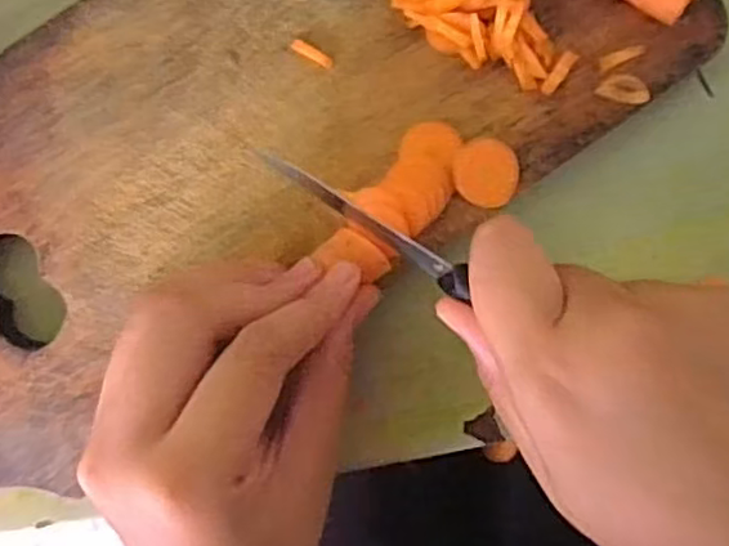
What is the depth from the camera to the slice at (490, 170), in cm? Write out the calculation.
Opposite edges: (487, 138), (487, 210)
Physical size parallel to the image plane ≈ 2.3 cm
Size in the image = 210 − 138 = 72 px
Focal length ≈ 790 px
Distance from the camera = focal length × physical size / size in the image = 790 × 2.3 / 72 = 25.2 cm
